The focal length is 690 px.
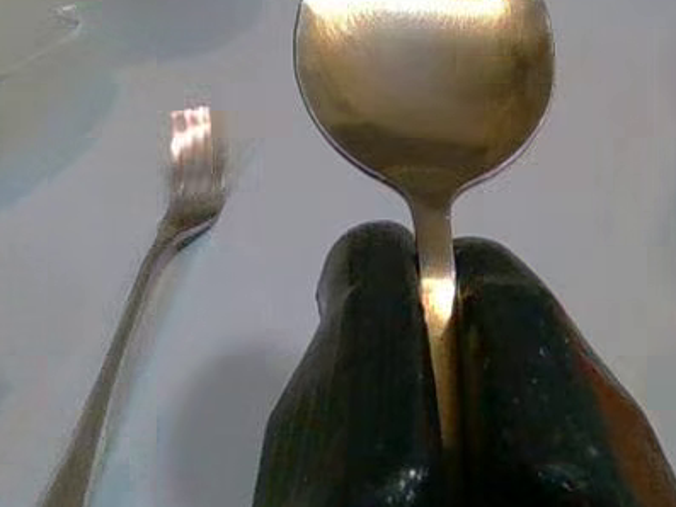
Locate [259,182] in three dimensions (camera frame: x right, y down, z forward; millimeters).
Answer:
(-30, -27, 263)

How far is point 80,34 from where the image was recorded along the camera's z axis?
447 mm

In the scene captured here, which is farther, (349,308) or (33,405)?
(33,405)

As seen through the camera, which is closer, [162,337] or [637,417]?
[637,417]

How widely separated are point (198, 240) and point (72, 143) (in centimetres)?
13.1

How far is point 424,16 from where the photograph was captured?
0.106m

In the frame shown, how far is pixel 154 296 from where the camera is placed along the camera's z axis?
0.785ft

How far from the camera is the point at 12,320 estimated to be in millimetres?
259

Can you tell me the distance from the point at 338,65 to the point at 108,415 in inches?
5.69

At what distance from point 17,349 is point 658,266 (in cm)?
20.8

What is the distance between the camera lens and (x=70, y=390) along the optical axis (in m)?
0.223

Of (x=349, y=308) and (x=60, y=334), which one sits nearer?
(x=349, y=308)

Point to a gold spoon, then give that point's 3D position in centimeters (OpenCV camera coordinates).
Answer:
[426, 24], at (1.4, -3.6, 10.6)

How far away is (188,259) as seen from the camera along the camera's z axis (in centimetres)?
24.7

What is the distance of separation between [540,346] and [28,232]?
0.277m

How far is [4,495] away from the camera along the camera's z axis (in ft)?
0.668

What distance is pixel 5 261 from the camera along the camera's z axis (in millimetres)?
289

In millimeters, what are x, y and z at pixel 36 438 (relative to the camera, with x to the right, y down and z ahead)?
(-90, 55, 214)
